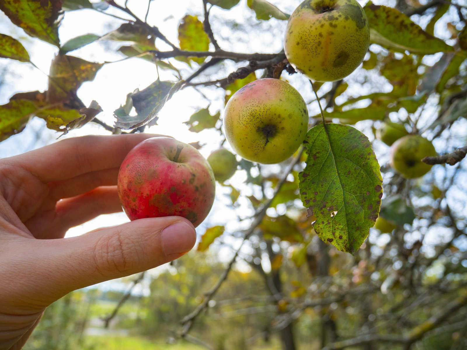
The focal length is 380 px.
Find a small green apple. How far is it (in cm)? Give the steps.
Pixel: (266, 120)
Edges: (240, 155), (291, 86)
Apparent size = √((291 − 240)² + (155 − 86)²) = 86 px
True size ≈ 5.1 cm
Distance = focal length × true size / apparent size = 380 × 5.1 / 86 = 22.5 cm
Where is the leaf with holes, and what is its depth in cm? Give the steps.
Pixel: (341, 185)
Edges: (332, 123), (349, 252)
Apparent size = √((349 − 332)² + (252 − 123)²) = 130 px
True size ≈ 7.5 cm
Distance = focal length × true size / apparent size = 380 × 7.5 / 130 = 21.9 cm
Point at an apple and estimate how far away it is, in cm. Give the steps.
Pixel: (165, 181)
Edges: (119, 172), (214, 190)
Apparent size = √((214 − 119)² + (190 − 172)²) = 97 px
True size ≈ 6.1 cm
Distance = focal length × true size / apparent size = 380 × 6.1 / 97 = 23.9 cm
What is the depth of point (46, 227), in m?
0.339
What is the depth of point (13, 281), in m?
0.212
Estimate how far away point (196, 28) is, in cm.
34.0
